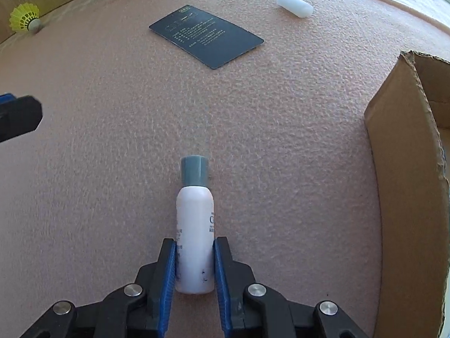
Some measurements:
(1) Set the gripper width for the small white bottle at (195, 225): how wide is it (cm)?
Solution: 1.9 cm.
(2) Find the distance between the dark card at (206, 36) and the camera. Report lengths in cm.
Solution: 16.6 cm.
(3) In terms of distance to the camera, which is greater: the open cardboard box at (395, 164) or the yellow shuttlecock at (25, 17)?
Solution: The yellow shuttlecock.
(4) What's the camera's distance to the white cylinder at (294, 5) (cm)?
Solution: 15.0 cm.
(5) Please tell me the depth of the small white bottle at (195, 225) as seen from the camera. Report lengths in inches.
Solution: 4.4 in.
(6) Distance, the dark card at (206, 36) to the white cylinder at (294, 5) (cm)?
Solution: 8.9 cm.
